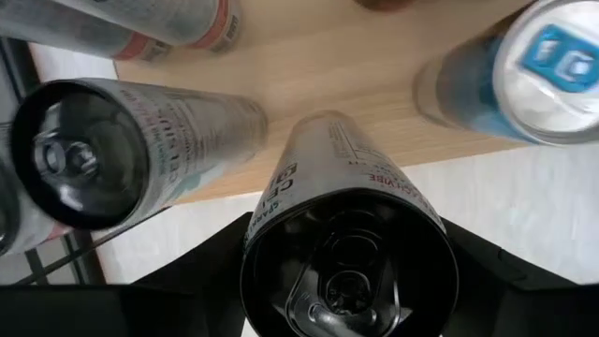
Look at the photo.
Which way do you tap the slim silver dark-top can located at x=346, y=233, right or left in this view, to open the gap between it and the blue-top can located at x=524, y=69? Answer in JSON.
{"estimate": "left"}

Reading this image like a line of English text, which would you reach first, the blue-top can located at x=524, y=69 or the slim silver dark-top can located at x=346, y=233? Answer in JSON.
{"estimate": "the slim silver dark-top can"}

